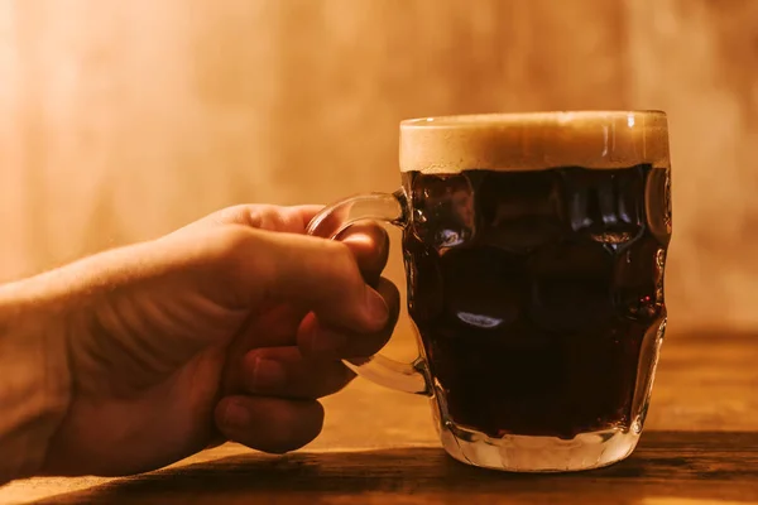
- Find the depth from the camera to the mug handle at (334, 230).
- approximately 0.524 meters
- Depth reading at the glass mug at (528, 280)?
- approximately 0.492 meters
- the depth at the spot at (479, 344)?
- approximately 0.502 meters
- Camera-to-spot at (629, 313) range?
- approximately 0.502 meters
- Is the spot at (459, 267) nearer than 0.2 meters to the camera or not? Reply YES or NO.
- NO
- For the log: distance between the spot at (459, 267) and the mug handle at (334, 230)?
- approximately 0.049 meters
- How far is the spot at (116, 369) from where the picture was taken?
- approximately 0.488 meters
